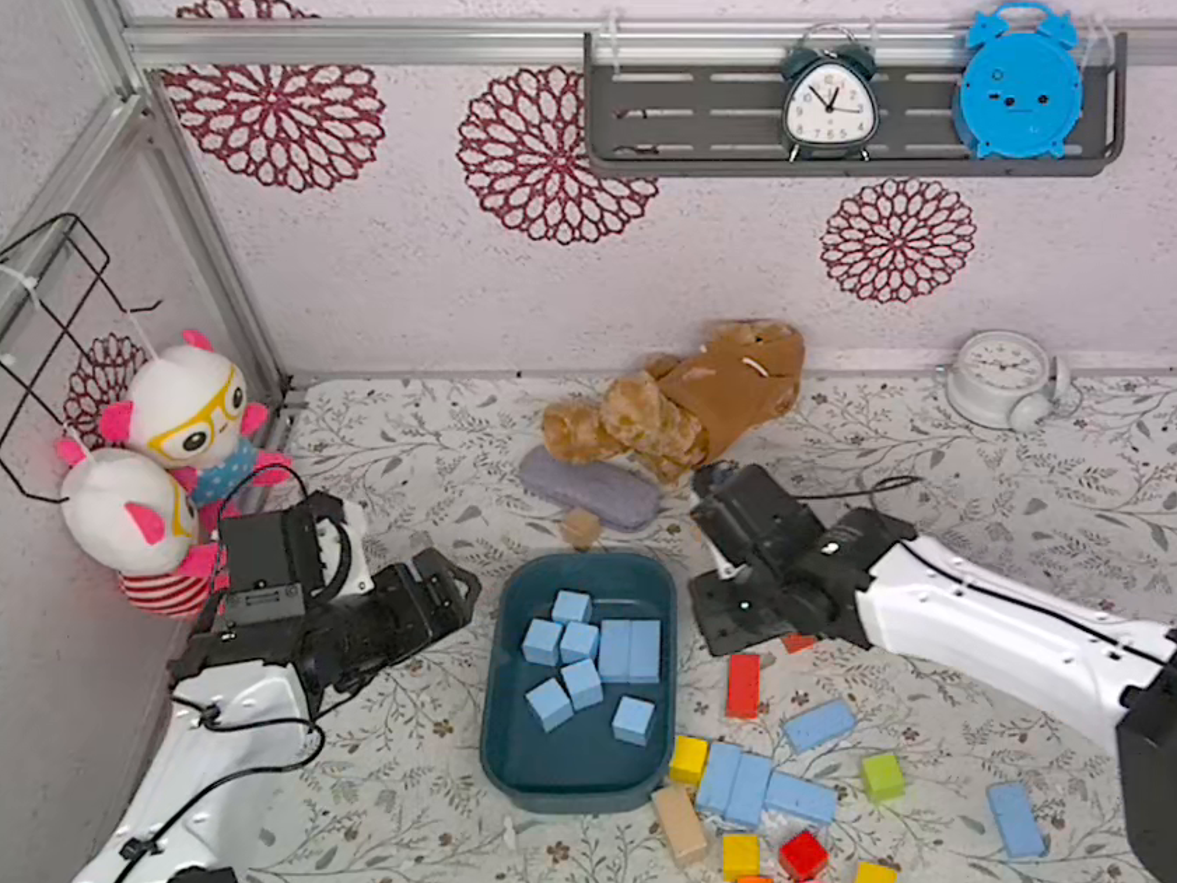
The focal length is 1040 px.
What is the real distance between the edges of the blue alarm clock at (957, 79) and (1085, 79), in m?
0.11
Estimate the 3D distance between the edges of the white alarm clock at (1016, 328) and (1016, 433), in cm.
13.6
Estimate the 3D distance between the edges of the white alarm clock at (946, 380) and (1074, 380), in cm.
14.3
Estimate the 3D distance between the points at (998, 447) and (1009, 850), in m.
0.47
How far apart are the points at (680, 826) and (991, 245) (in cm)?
70.5
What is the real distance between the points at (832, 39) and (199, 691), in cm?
74.1
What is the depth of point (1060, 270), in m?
1.18
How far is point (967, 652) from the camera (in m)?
0.60
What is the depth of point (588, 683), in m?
0.95
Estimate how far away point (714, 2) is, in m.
0.94
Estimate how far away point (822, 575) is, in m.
0.64
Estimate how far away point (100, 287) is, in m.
0.87
